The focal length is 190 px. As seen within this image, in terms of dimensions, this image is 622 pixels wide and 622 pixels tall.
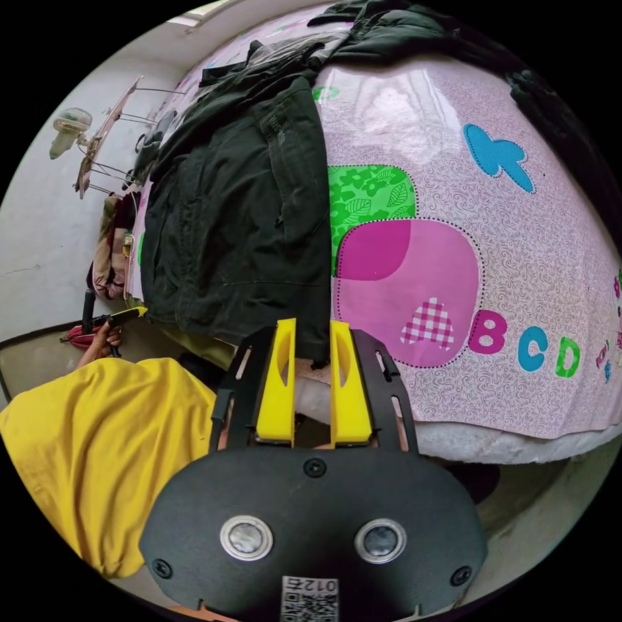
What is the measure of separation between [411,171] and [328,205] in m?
0.107

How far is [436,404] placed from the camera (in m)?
0.163

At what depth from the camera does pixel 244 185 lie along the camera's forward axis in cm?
23.6

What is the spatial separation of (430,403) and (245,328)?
0.267 metres

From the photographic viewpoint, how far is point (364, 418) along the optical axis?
61 millimetres

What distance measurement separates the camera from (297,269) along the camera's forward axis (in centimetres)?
22.6

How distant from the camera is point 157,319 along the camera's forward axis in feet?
1.480

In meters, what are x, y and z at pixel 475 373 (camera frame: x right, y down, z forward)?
(0.180, 0.065, 0.150)

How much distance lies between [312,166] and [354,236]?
4.05 inches

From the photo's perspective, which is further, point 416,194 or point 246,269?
point 246,269

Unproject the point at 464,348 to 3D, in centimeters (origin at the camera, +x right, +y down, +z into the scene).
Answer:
(16.0, 3.6, 15.4)

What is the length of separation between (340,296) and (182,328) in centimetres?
34.1

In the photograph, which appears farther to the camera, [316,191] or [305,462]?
[316,191]

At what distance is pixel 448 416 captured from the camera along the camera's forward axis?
0.526 feet

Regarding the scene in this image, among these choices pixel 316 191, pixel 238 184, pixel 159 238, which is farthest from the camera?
pixel 159 238

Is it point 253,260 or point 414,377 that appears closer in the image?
point 414,377

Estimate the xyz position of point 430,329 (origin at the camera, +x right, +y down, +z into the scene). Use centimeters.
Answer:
(11.9, 1.7, 16.3)

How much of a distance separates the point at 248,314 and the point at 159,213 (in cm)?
53.3

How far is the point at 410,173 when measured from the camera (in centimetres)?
16.1

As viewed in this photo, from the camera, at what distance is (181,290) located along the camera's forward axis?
36.8 cm

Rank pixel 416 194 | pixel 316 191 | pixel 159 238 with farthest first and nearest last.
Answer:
pixel 159 238 → pixel 316 191 → pixel 416 194

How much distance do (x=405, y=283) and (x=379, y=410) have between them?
0.485ft

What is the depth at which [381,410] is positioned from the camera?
6.4 cm
